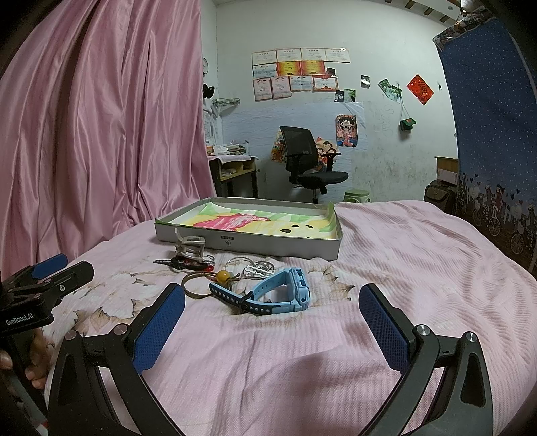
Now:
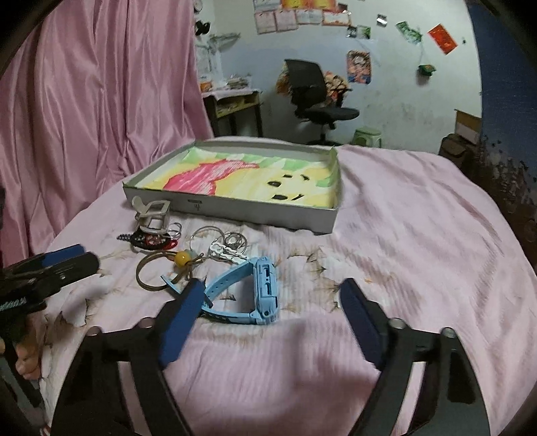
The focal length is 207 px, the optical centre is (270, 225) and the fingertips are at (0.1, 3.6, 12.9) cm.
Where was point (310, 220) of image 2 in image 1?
[320, 252]
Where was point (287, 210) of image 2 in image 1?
[302, 242]
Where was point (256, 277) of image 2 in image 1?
[292, 277]
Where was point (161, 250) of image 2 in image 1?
[201, 271]
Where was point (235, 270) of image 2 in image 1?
[272, 278]
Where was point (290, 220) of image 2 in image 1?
[304, 252]
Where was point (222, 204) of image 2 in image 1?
[250, 240]
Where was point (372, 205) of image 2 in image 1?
[366, 240]
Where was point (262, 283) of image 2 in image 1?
[297, 279]
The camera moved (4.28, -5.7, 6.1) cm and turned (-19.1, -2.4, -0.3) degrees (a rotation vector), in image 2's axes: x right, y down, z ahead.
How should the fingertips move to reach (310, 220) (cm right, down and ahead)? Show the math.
Match in image 1: (320, 252)
Lens distortion: small
Corrected for the turn = (320, 252) rotated by (19.1, 2.4, 0.3) degrees = (330, 182)
Shift in y = 182 − 220 = -38 px
Pixels from centre = 182 − 225 = -43 px
Depth = (focal length × move down − pixels from centre × move ahead) / shift = (207 × (-5.7) − (-43) × 6.1) / (-38) = (-1179.9 − (-262.3)) / (-38) = -917.6 / (-38) = 24.1 cm
Right of the camera = (x − centre x) × depth / focal length = (310 − 270) × 24.1 / 207 = 4.7 cm
Down from the camera = (y − centre y) × depth / focal length = (220 − 225) × 24.1 / 207 = -0.6 cm
Offset = (right, down, depth) − fingertips = (4.7, -0.6, 24.1) − (0.1, 3.6, 12.9) = (4.6, -4.2, 11.2) cm
Between the fingers? no
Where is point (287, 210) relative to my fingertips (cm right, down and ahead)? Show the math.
Match in image 1: (302, 242)
Lens distortion: small
Corrected for the turn = (302, 242) rotated by (19.1, 2.4, 0.3) degrees = (312, 172)
Shift in y = 172 − 210 = -38 px
Pixels from centre = 172 − 225 = -53 px
Depth = (focal length × move down − pixels from centre × move ahead) / shift = (207 × (-5.7) − (-53) × 6.1) / (-38) = (-1179.9 − (-323.3)) / (-38) = -856.6 / (-38) = 22.5 cm
Right of the camera = (x − centre x) × depth / focal length = (287 − 270) × 22.5 / 207 = 1.8 cm
Down from the camera = (y − centre y) × depth / focal length = (210 − 225) × 22.5 / 207 = -1.6 cm
Offset = (right, down, depth) − fingertips = (1.8, -1.6, 22.5) − (0.1, 3.6, 12.9) = (1.7, -5.2, 9.6) cm
Between the fingers? no
